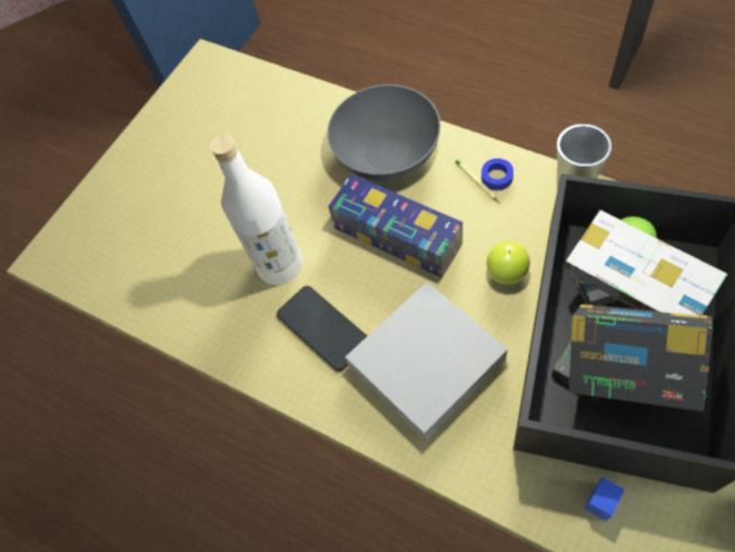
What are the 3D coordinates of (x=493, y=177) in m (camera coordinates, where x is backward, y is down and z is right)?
(-1.137, -0.164, 0.210)

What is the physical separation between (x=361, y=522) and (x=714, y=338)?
1010 mm

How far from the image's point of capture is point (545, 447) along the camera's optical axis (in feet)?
2.864

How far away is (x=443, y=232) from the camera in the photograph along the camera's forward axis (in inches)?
40.18

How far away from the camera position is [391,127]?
1.205 m

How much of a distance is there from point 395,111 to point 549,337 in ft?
1.586

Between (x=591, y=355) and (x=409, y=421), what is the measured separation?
0.845ft

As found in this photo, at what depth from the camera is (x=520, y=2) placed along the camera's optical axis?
2.435m

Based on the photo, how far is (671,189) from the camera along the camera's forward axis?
947 mm

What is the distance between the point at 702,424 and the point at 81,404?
160.1cm

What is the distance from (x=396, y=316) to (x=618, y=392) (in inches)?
12.78

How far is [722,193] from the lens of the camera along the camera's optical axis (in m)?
1.973

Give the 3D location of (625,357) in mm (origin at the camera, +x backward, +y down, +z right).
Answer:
(-826, 100, 317)

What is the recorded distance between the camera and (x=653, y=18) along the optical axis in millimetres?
2326

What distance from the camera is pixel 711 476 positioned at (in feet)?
2.642

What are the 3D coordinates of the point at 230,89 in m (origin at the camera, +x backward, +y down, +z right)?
(-1.303, -0.350, -0.257)

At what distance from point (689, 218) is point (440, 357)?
416mm

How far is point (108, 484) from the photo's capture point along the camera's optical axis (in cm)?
178.3
